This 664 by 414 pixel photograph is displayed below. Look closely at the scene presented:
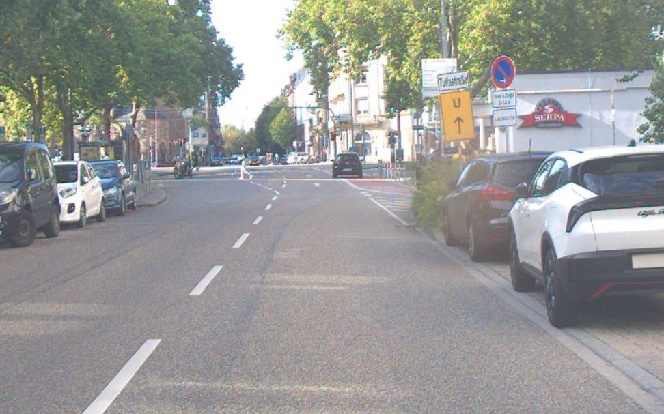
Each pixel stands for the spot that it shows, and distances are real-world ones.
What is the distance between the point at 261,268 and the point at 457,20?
46198 millimetres

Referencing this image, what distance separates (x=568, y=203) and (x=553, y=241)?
0.42 meters

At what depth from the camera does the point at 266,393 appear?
23.8 ft

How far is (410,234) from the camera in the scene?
21.5 metres

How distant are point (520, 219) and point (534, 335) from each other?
2900mm

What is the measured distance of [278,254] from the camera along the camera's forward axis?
56.5ft

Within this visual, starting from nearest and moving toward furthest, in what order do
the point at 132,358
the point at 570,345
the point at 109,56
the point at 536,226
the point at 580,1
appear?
the point at 132,358, the point at 570,345, the point at 536,226, the point at 580,1, the point at 109,56

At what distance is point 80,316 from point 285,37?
56808 mm

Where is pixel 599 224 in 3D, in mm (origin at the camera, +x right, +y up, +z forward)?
(2273, -145, 9376)

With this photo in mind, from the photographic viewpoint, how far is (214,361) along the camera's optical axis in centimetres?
821

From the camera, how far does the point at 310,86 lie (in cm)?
6835

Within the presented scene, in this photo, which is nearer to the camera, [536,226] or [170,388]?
[170,388]

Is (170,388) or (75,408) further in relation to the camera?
(170,388)

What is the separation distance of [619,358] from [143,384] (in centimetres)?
358

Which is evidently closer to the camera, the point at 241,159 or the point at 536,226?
the point at 536,226

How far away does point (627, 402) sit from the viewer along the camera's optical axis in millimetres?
6926

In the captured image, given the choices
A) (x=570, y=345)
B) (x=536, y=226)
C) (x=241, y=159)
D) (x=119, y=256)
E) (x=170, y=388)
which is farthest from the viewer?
(x=241, y=159)

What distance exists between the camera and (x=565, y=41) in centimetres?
5470

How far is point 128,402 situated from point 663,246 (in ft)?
15.7

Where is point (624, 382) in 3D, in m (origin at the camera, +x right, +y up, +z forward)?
(2.01, -1.16, 7.64)

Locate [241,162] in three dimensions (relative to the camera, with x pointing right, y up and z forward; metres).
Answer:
(-5.04, 2.36, 61.62)

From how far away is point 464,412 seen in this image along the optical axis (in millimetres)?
6733

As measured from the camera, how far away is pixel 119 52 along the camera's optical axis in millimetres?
74593
